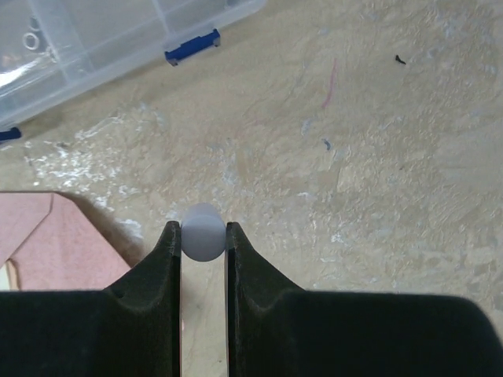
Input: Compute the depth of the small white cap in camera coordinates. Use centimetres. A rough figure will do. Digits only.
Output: 14
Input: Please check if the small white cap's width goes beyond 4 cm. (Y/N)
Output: N
